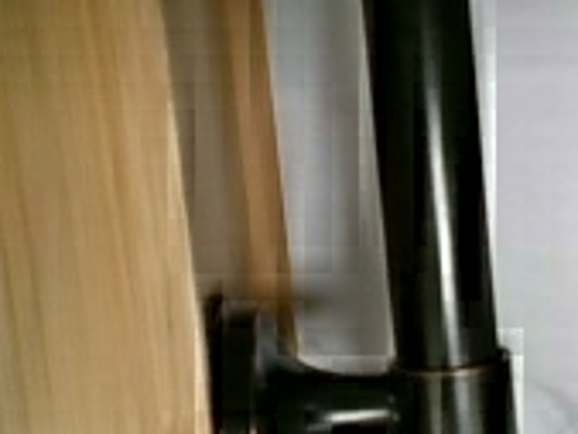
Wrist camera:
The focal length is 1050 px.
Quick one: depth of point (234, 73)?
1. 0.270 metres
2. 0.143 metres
1.
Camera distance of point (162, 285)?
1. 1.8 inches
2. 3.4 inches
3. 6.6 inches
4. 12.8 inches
3.
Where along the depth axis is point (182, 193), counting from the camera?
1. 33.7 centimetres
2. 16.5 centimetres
2.
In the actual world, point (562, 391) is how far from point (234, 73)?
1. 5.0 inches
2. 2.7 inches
1.
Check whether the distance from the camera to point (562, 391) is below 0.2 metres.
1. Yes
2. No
2.
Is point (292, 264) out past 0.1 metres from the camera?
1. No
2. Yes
2.
